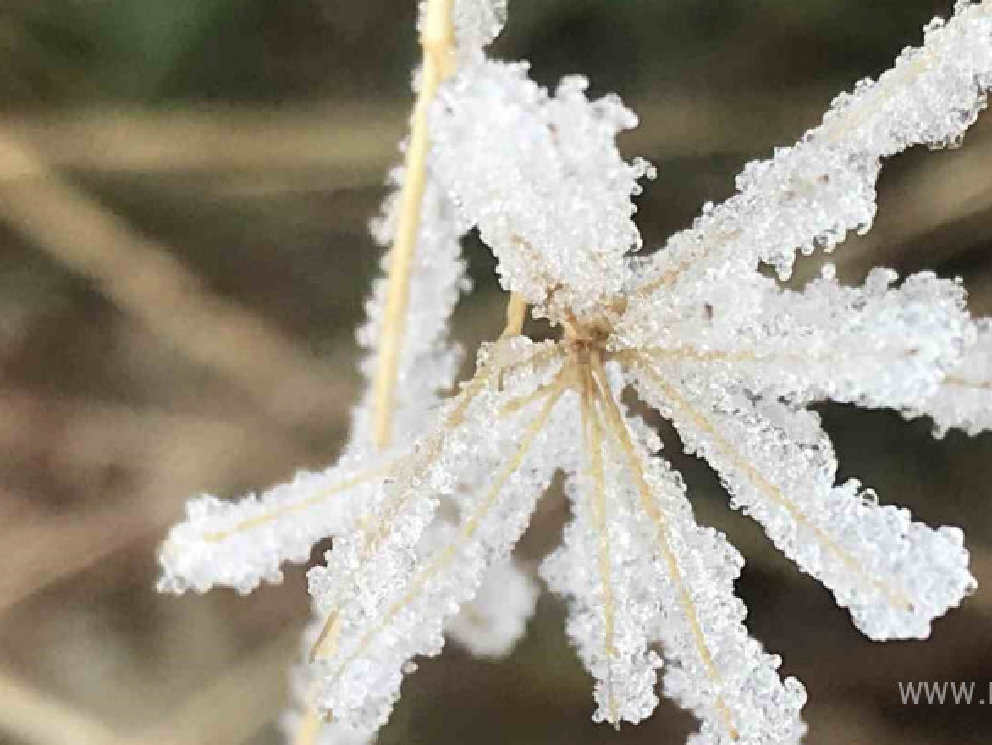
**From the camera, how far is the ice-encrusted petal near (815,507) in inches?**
About 3 inches

